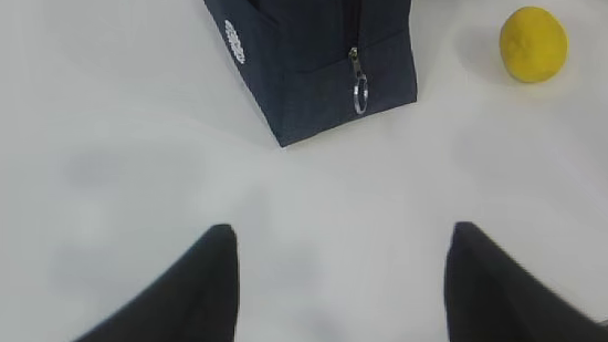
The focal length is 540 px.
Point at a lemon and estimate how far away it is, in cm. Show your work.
Position in the image: (533, 37)
Edge pixels: (533, 8), (533, 82)
Apparent size = 82 - 8 = 74 px
Real size ≈ 6.0 cm
Depth = focal length · real size / apparent size = 540 · 6.0 / 74 = 43.8 cm
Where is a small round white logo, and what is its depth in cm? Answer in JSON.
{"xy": [233, 39], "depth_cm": 39.2}
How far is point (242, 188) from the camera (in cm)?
38.6
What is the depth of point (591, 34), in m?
0.48
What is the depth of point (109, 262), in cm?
35.5
